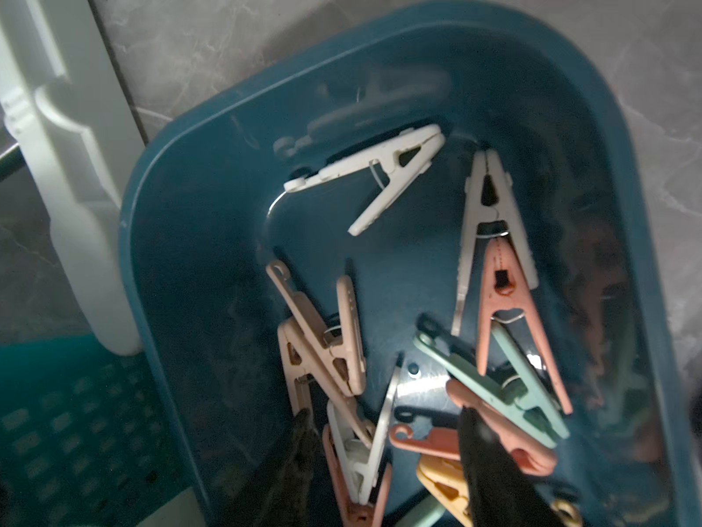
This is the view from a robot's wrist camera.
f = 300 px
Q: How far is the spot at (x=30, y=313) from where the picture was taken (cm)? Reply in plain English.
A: Along the camera's viewing axis, the spot at (x=30, y=313) is 25.3cm out.
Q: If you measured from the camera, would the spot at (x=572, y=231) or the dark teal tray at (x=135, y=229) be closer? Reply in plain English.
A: Of the spot at (x=572, y=231) and the dark teal tray at (x=135, y=229), the camera is closer to the spot at (x=572, y=231).
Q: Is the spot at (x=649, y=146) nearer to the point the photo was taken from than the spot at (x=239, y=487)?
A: yes
